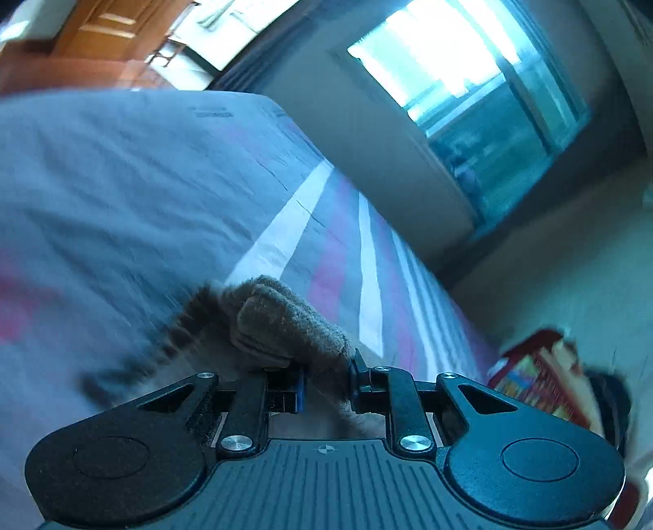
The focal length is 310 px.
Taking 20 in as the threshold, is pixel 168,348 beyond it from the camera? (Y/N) N
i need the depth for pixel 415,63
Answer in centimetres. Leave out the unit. 153.3
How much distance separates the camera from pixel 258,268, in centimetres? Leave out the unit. 29.8
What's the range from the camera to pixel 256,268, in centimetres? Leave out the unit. 29.5
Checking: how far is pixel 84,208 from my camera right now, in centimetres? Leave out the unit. 16.3
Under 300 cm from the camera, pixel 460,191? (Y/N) Y
